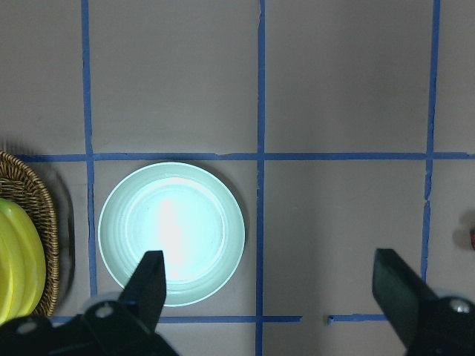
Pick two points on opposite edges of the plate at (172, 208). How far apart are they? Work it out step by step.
Real span ~ 19.9 cm
Edges: (104, 203), (239, 260)
Apparent span = sqrt((239 - 104)**2 + (260 - 203)**2) = 147 px
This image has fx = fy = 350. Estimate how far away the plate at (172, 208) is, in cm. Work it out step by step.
Distance = focal length * real span / apparent span = 350 * 19.9 / 147 = 47.4 cm
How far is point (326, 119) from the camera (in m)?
0.484
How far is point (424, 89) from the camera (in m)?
0.483
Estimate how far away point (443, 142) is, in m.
0.490
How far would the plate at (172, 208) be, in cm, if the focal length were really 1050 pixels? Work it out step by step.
Distance = focal length * real span / apparent span = 1050 * 19.9 / 147 = 142.1 cm
